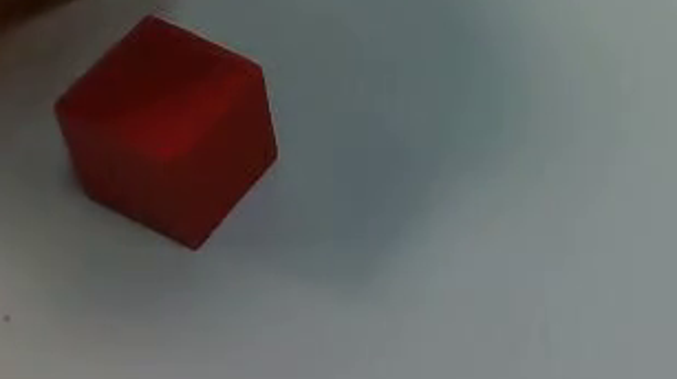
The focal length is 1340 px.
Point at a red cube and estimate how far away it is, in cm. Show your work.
Pixel: (168, 126)
Endpoints: (102, 204), (234, 52)
Apparent span = sqrt((234 - 102)^2 + (204 - 52)^2) = 201 px
Real span: about 7.1 cm
Depth = focal length * real span / apparent span = 1340 * 7.1 / 201 = 47.3 cm
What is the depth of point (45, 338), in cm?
44.1
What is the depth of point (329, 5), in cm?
54.5
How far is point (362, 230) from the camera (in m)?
0.470
